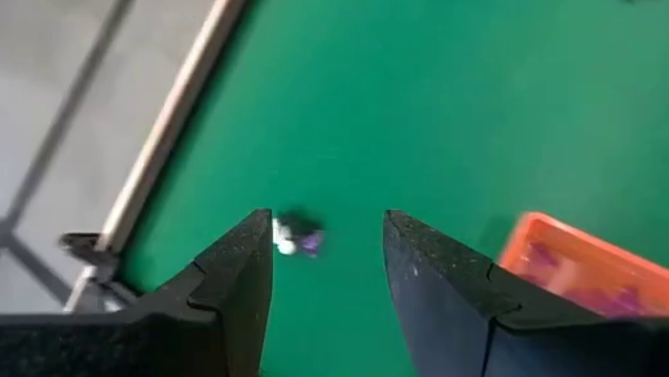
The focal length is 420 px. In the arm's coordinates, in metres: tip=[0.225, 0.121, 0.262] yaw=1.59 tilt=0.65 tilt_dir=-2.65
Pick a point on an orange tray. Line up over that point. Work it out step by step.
Orange tray: at (570, 262)
Spot straight below the gripper: (407, 240)
Offset right in the image ≈ 0.118 m
Offset up in the image ≈ -0.017 m
Image right, in the arm's axes = (cos(yaw), sin(yaw)) = (cos(1.59), sin(1.59)) = (-0.019, 1.000)
Image up, in the arm's axes = (-sin(yaw), cos(yaw)) = (-1.000, -0.019)
Move = offset right × image right + offset up × image up = 0.118 × (-0.019, 1.000) + (-0.017) × (-1.000, -0.019) = (0.015, 0.118) m
New position = tip + move = (0.225, 0.121) + (0.015, 0.118) = (0.240, 0.239) m
Distance to move = √(0.015² + 0.118²) = 0.119 m
Already lined up (within 0.02 m)? 0.119 ≥ 0.02, so no
